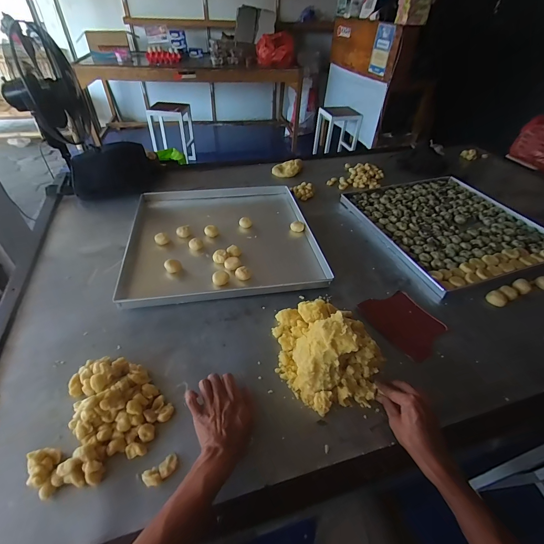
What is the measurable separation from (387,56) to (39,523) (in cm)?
282.0

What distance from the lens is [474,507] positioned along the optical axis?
0.38 metres

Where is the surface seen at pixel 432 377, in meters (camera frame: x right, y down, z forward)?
(0.329, 0.217, 0.610)

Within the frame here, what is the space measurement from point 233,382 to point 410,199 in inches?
35.65

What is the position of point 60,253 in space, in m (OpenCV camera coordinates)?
(-0.563, -0.048, 0.778)

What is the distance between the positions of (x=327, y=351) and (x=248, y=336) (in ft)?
0.62

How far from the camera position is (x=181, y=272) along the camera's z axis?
2.460ft

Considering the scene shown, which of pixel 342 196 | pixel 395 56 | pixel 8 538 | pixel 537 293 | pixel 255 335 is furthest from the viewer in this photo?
pixel 395 56

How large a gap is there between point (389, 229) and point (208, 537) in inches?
33.44

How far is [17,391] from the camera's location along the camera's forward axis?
51.5cm

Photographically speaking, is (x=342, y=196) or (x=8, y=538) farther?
(x=342, y=196)

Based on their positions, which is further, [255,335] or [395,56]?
[395,56]

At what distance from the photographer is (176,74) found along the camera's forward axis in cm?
239.1

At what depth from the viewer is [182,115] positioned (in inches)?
94.91

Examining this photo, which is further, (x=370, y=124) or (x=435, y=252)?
(x=370, y=124)

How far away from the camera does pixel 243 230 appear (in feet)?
2.96

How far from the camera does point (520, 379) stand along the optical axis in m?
0.67

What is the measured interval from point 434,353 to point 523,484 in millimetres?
922

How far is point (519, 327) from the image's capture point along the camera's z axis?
70.3cm

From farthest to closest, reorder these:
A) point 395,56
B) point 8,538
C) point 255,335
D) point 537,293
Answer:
1. point 395,56
2. point 537,293
3. point 255,335
4. point 8,538

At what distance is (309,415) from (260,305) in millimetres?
262

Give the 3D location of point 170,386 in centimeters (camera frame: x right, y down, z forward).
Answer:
(-18.7, 21.0, 54.0)

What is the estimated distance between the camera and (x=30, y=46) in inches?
43.10
